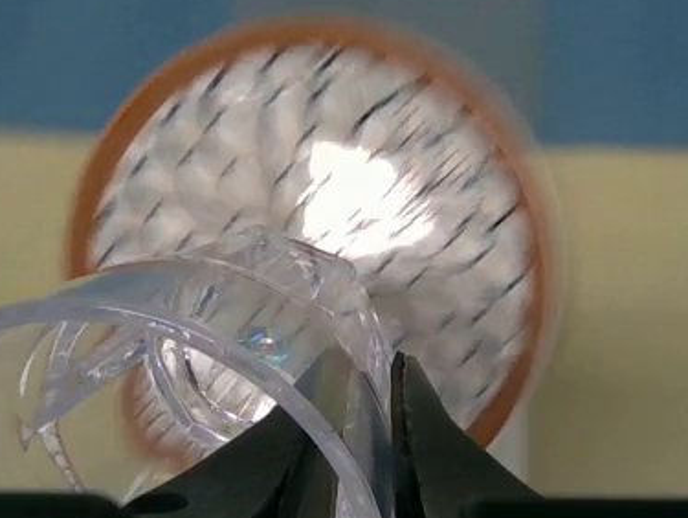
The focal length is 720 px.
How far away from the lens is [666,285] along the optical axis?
0.952 ft

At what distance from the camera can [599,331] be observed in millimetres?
296

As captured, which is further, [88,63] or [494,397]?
[88,63]

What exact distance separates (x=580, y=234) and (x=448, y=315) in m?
0.066

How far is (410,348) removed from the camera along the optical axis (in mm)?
314

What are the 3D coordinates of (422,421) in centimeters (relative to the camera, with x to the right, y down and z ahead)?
(1.2, 2.5, 10.9)

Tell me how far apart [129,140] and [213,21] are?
6.8 cm

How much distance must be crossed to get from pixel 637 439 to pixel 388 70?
7.53 inches

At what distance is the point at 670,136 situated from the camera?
29.0 cm

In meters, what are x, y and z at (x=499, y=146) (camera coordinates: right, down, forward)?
(0.067, -0.048, 0.307)

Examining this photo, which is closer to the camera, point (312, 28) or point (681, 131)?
point (681, 131)

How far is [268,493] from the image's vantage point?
0.257 feet

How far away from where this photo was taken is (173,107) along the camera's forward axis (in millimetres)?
324

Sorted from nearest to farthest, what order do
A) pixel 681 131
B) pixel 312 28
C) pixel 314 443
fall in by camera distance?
pixel 314 443, pixel 681 131, pixel 312 28

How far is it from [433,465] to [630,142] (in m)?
0.245

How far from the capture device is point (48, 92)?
0.359 meters

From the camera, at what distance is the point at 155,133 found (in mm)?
324

